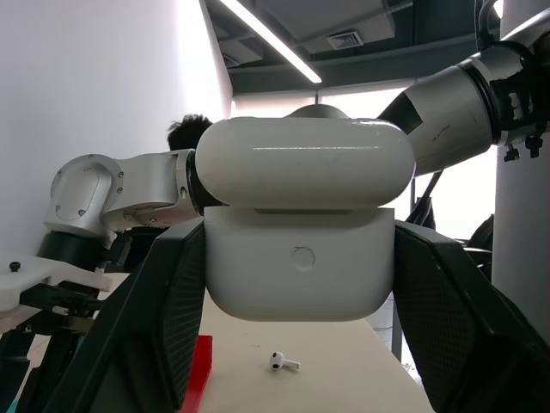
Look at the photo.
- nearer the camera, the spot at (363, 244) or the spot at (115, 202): the spot at (363, 244)
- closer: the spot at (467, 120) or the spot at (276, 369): the spot at (467, 120)
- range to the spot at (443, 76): 25 centimetres
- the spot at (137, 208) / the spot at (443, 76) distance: 25 centimetres
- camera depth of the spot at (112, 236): 28 centimetres
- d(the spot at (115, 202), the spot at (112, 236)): 3 centimetres
